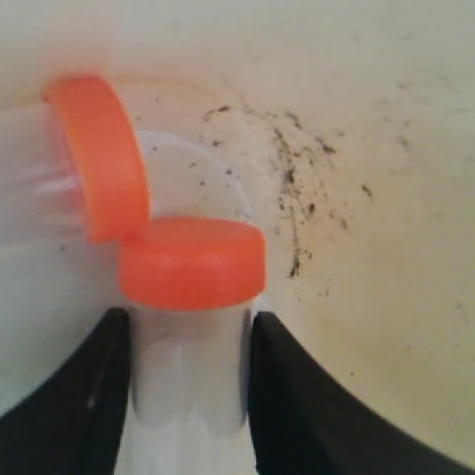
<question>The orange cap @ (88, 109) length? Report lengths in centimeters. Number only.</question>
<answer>3.3</answer>
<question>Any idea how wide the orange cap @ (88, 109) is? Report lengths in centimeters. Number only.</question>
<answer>1.3</answer>
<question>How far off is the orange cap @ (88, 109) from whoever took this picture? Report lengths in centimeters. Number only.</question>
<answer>9.5</answer>
